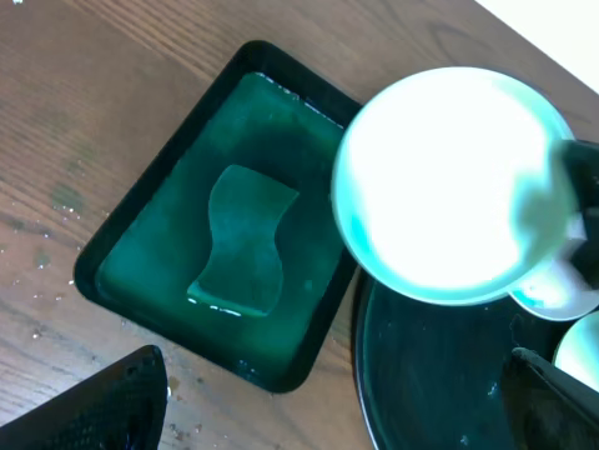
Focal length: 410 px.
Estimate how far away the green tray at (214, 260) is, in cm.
36.5
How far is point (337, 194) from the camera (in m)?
0.291
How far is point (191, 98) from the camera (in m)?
0.375
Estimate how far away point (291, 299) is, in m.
0.360
